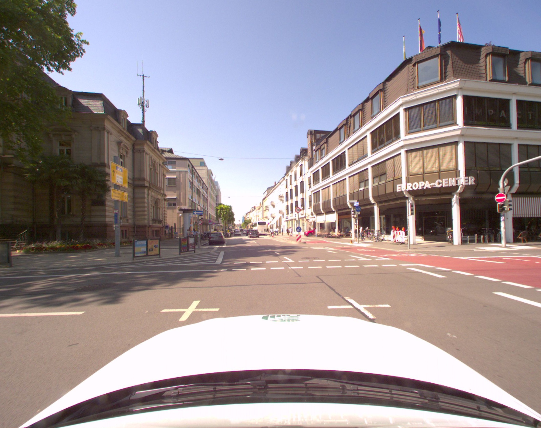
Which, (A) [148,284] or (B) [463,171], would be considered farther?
(B) [463,171]

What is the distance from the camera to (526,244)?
15974 mm

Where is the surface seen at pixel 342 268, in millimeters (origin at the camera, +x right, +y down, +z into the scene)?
(2562, 1901, 8228)

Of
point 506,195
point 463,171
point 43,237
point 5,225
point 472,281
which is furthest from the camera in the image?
point 43,237

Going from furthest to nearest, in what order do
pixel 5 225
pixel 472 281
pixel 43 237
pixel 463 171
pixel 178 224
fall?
pixel 178 224
pixel 43 237
pixel 5 225
pixel 463 171
pixel 472 281

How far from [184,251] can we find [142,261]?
3051 millimetres

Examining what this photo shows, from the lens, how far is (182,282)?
6.59 metres

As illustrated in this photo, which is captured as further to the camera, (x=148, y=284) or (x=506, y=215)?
(x=506, y=215)

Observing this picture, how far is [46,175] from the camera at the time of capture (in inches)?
696

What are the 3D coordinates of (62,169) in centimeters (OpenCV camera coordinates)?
(-1667, -348, 1982)

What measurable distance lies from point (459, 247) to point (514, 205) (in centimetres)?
697

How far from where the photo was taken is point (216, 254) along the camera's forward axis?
14.8 m

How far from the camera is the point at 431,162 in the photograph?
57.1ft

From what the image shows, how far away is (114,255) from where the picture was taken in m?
15.1

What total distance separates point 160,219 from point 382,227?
29.1 metres

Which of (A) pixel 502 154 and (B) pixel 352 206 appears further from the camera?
(B) pixel 352 206

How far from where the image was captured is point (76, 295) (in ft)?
18.5

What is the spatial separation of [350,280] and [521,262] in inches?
305

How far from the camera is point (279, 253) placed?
45.3 ft

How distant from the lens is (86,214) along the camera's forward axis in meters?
22.1

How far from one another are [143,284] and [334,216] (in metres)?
29.4

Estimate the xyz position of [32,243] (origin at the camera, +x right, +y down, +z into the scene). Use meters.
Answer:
(-20.29, 2.55, 20.90)

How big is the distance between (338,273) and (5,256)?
48.4 ft
